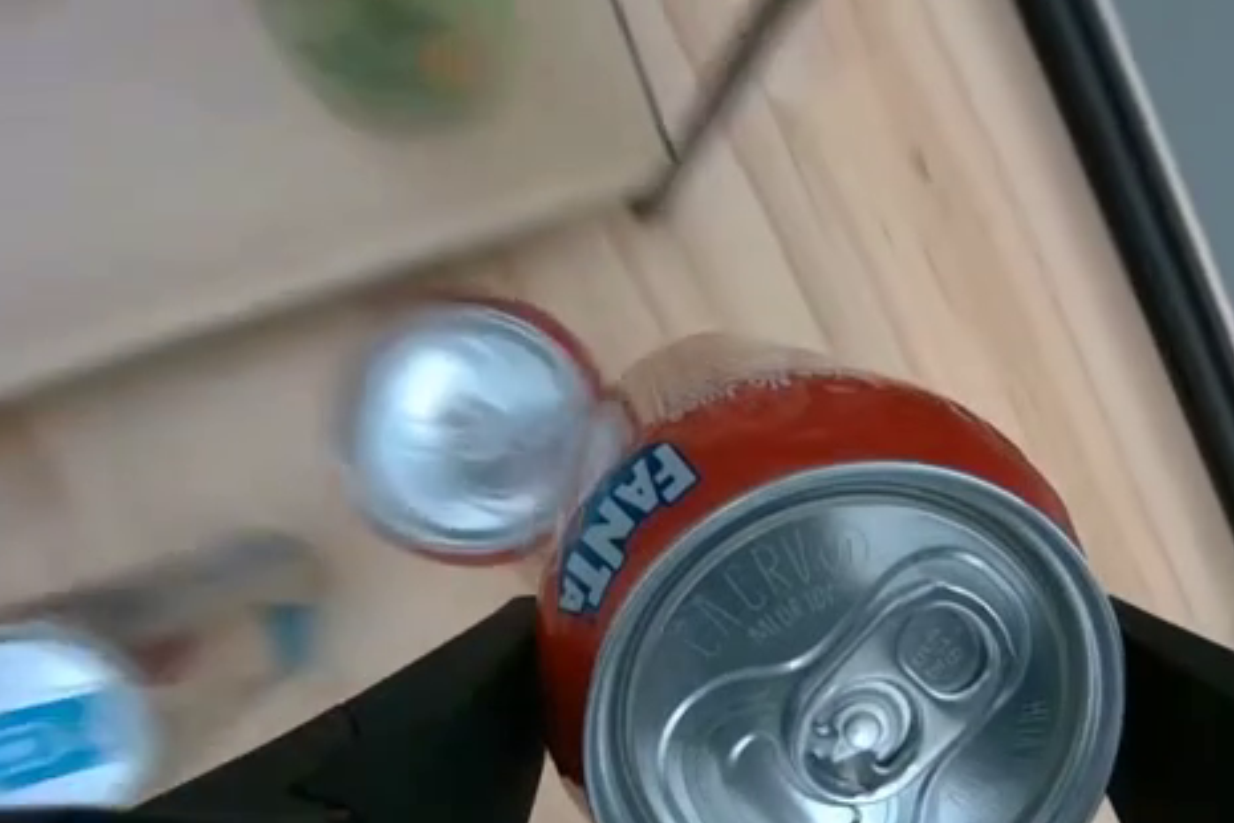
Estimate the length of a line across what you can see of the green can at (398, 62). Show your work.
Actual size ~ 6.0 cm
Opposite edges: (295, 62), (505, 62)
Size in pixels = 505 - 295 = 210 px
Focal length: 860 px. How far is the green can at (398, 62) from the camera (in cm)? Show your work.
Depth = focal length * actual size / size in pixels = 860 * 6.0 / 210 = 24.6 cm
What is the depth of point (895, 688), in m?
0.08
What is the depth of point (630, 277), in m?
0.31
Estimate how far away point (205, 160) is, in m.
0.24
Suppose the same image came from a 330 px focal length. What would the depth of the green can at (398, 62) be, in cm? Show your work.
Depth = focal length * actual size / size in pixels = 330 * 6.0 / 210 = 9.4 cm
